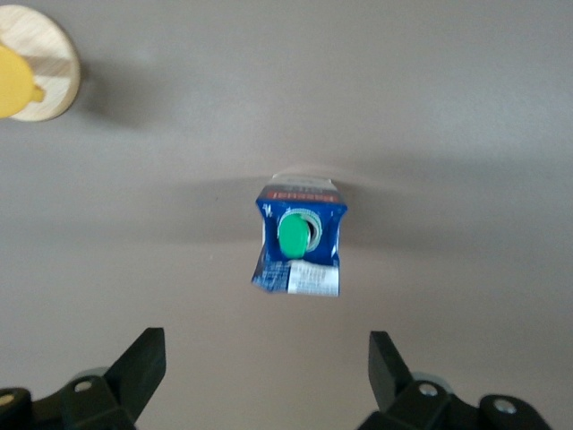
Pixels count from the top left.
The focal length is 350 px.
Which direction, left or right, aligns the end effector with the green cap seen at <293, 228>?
Right, judging by the image.
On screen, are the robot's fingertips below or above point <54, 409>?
In the photo, the robot's fingertips are above point <54, 409>.
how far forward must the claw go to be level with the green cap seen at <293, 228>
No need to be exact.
Looks like 9 cm.
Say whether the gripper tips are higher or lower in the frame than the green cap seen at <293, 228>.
The gripper tips are lower in the frame.
